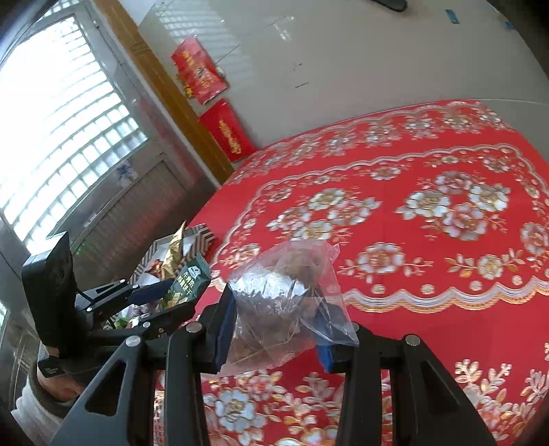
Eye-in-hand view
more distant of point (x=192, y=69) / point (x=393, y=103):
Point (x=192, y=69).
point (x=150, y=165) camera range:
666 millimeters.
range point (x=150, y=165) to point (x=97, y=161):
216 millimeters.
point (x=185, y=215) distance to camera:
788 millimeters.
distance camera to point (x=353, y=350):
63 millimeters.
